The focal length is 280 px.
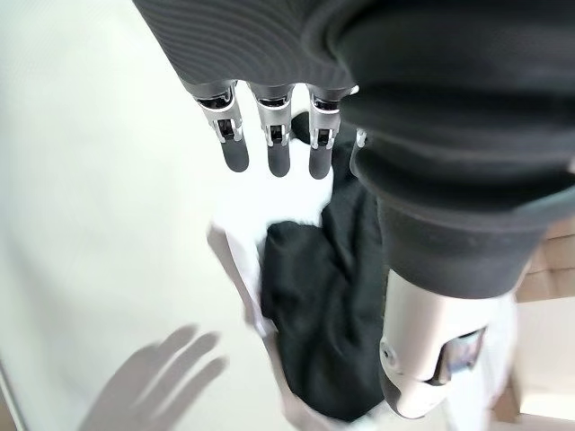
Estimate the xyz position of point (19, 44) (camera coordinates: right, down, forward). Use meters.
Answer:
(-0.240, -0.163, 0.236)

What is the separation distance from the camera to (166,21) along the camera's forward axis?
64mm

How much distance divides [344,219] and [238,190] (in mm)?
128

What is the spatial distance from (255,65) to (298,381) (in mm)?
296

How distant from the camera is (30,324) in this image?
256 millimetres

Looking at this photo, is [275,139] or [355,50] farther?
[275,139]

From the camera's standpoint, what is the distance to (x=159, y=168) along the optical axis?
272 millimetres

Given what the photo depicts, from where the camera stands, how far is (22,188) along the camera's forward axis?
24.8 centimetres

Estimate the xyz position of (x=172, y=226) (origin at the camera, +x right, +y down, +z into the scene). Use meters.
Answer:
(-0.119, -0.006, 0.272)

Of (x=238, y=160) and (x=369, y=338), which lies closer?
(x=238, y=160)

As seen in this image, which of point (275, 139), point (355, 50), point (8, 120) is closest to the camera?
point (355, 50)

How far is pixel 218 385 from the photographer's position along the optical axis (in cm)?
27.5

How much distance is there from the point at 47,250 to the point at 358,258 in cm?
30.7

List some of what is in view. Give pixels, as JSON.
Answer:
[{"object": "black garment", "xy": [322, 306]}]

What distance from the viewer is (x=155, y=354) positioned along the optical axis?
10.23 inches

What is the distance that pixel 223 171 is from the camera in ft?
0.989

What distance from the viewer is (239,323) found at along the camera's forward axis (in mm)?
291

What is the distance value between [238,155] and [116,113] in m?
0.180
